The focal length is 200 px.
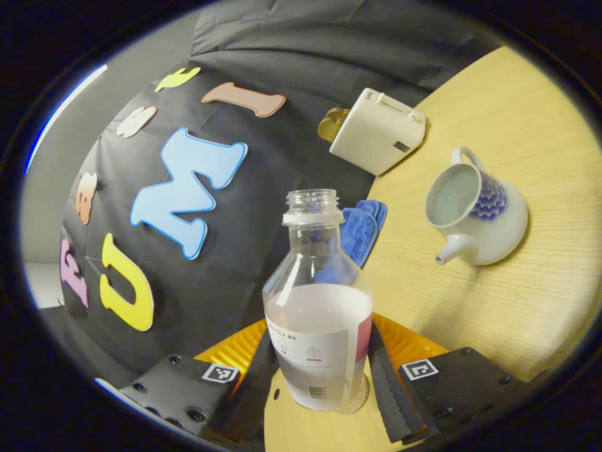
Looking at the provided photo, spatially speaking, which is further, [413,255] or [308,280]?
[413,255]

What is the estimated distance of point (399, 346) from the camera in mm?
70

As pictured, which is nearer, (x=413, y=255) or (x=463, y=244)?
(x=463, y=244)

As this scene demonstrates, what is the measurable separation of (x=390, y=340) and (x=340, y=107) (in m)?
0.65

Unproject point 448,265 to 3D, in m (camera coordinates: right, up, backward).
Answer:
(0.144, -0.044, -0.155)

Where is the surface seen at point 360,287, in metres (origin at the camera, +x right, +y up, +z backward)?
(0.026, -0.031, -0.082)

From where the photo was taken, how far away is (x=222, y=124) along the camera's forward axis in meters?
0.48

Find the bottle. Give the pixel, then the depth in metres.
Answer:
(318, 301), 0.076 metres

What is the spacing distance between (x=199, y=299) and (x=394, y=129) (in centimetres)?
61.9

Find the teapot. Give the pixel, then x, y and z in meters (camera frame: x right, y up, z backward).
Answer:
(478, 213), at (0.103, 0.009, -0.083)

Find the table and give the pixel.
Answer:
[540, 125]

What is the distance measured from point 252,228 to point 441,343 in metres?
0.44

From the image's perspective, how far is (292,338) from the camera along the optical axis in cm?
7.3

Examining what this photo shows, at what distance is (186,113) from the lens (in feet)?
1.57

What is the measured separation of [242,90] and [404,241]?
2.217ft

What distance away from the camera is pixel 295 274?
83mm

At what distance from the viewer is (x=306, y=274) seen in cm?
8.2

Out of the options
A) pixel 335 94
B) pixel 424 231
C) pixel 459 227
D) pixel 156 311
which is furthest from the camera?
pixel 335 94

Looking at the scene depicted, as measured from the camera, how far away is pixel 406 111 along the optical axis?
0.28m

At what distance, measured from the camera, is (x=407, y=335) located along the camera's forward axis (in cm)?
7.9
